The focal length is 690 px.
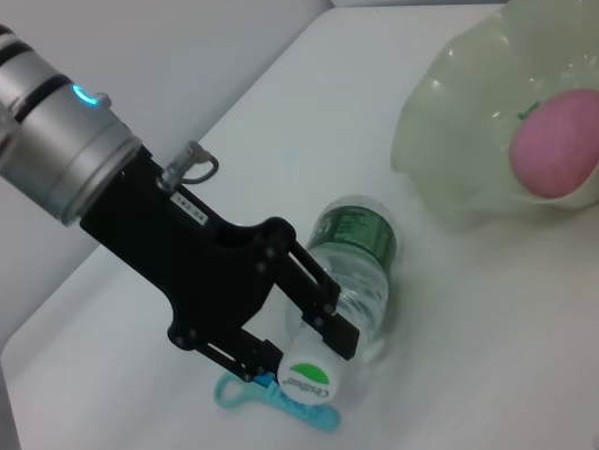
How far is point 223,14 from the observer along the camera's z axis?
856 mm

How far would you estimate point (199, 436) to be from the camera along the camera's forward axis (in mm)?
493

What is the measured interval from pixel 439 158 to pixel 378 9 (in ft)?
1.239

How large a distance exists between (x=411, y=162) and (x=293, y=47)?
18.09 inches

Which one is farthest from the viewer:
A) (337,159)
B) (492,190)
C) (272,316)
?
(337,159)

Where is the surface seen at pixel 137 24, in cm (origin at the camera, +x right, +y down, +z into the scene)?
(-19.0, -23.5, 81.9)

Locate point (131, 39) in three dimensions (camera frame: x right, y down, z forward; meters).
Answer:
(-0.198, -0.219, 0.822)

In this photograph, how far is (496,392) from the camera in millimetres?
370

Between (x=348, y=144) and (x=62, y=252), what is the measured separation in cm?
41.4

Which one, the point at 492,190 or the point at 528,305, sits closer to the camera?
the point at 528,305

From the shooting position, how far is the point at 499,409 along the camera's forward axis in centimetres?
36.2

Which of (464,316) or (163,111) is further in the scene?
(163,111)

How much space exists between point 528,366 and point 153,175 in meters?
0.218

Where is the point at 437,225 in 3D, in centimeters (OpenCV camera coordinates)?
(9.7, 0.0, 48.8)

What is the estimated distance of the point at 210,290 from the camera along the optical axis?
1.111 feet

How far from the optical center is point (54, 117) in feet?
0.930

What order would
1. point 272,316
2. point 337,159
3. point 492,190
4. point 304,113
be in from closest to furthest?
1. point 492,190
2. point 272,316
3. point 337,159
4. point 304,113

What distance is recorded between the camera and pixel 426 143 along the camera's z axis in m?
0.487

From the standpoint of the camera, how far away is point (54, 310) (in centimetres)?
79.7

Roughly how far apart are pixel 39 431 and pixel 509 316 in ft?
1.487

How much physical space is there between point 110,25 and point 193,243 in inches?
22.20

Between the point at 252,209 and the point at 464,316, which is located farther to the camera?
the point at 252,209

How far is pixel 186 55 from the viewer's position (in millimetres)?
854
